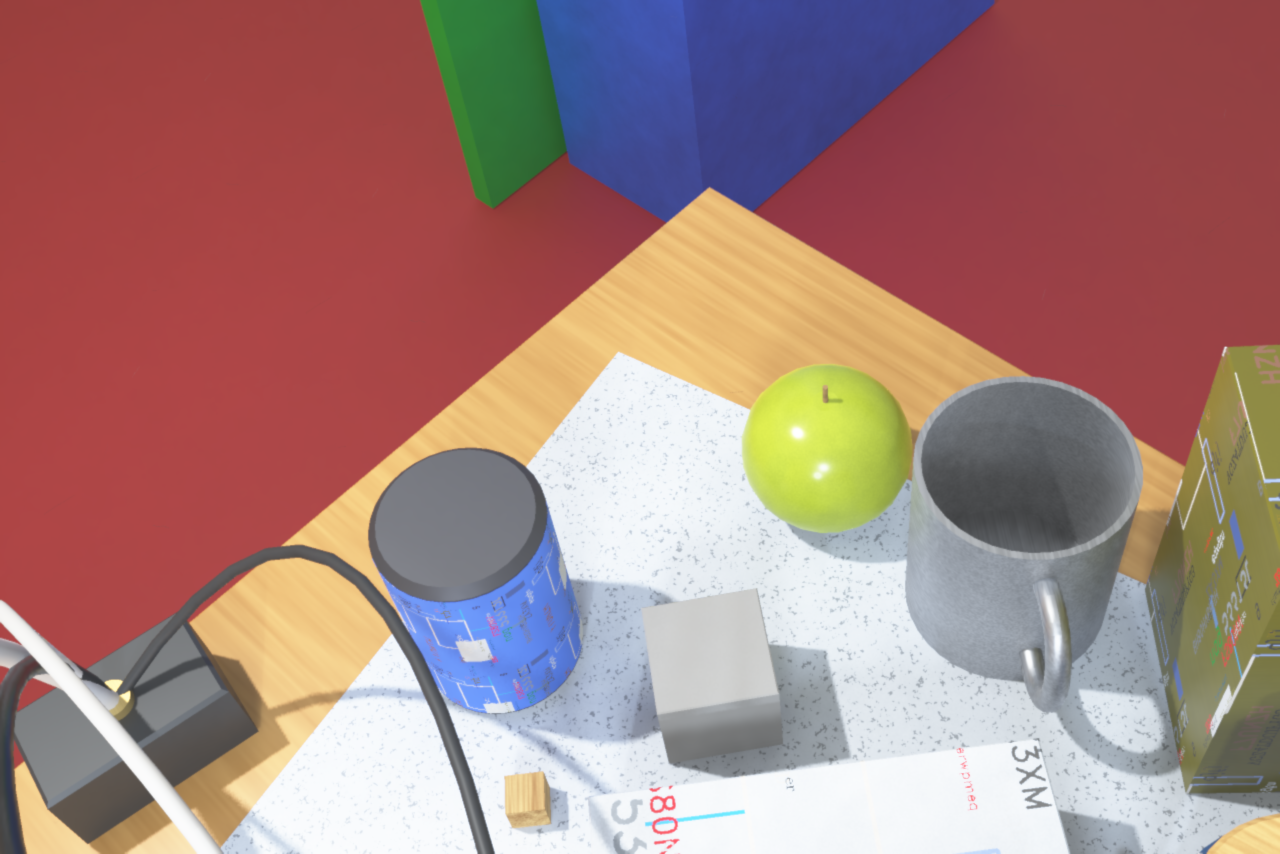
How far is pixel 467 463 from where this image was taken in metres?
0.603

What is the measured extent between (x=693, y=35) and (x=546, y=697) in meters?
1.018

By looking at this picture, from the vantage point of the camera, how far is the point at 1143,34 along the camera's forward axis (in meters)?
1.909

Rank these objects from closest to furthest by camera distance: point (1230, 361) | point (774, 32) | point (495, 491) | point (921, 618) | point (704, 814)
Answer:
point (1230, 361)
point (704, 814)
point (495, 491)
point (921, 618)
point (774, 32)

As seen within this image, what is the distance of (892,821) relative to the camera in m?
0.540

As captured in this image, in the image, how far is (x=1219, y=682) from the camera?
0.542 metres

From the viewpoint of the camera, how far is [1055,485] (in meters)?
0.654

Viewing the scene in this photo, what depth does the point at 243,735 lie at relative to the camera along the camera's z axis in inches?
25.86

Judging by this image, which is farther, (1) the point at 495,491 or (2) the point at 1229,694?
(1) the point at 495,491

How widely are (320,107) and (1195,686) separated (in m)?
1.669

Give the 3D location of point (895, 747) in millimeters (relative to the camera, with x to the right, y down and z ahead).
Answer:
(110, 138, 625)

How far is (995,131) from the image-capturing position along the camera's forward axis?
183.4cm

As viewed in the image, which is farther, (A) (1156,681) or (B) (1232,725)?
(A) (1156,681)

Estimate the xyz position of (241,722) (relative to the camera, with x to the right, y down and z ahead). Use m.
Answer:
(-0.178, 0.132, 0.650)

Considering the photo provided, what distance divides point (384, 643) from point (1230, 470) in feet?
1.246

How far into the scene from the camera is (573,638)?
2.129ft

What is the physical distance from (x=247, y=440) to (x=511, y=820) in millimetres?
1139
